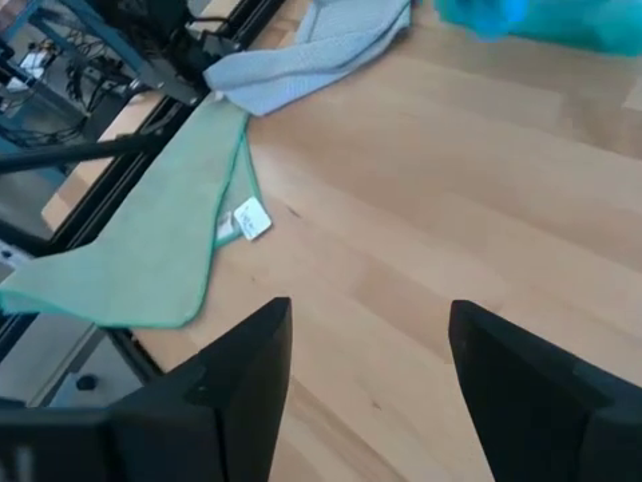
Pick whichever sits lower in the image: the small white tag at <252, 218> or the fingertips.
the fingertips
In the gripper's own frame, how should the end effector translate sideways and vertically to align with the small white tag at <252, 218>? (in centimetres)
left: 11.2, then down: 10.5
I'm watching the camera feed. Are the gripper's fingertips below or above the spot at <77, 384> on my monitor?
above
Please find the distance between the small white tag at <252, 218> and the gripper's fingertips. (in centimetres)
43.4
